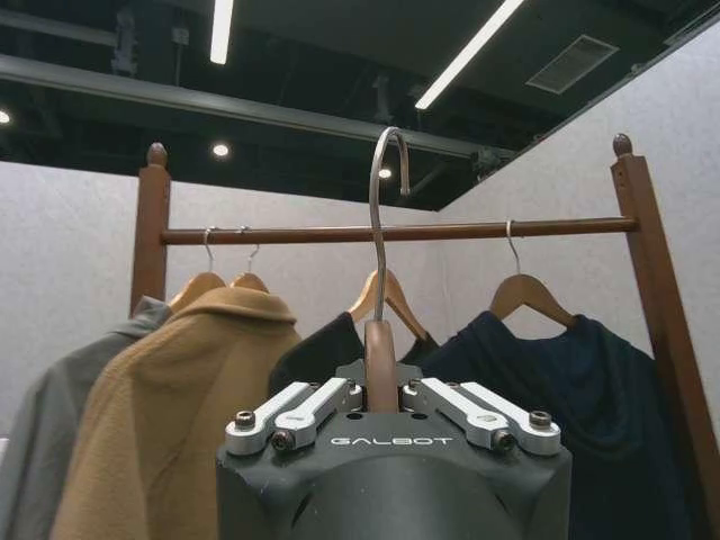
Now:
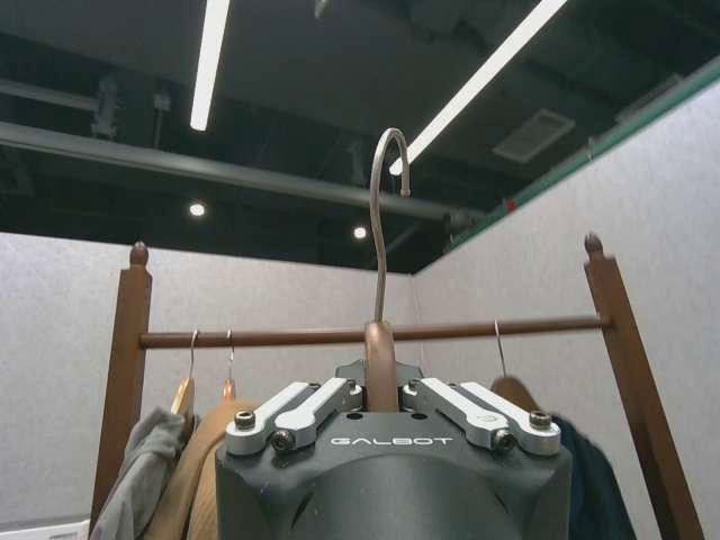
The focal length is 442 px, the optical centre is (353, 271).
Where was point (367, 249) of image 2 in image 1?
[392, 188]
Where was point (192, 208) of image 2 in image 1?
[216, 148]
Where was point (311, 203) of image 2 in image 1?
[334, 142]
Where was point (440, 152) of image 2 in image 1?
[469, 84]
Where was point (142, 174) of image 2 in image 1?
[165, 114]
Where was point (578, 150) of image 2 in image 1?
[620, 79]
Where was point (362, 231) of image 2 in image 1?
[387, 172]
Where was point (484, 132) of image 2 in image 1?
[517, 61]
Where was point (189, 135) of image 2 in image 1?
[209, 70]
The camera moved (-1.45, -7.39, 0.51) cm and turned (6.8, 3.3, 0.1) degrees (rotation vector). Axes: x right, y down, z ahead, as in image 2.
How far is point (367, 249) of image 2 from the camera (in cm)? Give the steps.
Match in image 1: (392, 188)
Lens distortion: small
With the camera's turn undone = (392, 188) rotated by (-6.8, -3.3, -0.1) degrees = (366, 242)
Disparity in y = 242 - 249 = -7 px, too small to triangulate
Depth by eye ≈ 623.7 cm
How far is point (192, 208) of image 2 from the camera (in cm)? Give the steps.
Match in image 1: (216, 148)
Lens distortion: small
With the camera's turn undone = (216, 148) rotated by (-6.8, -3.3, -0.1) degrees = (191, 201)
Disparity in y = 201 - 208 = -7 px, too small to triangulate
Depth by eye ≈ 502.8 cm
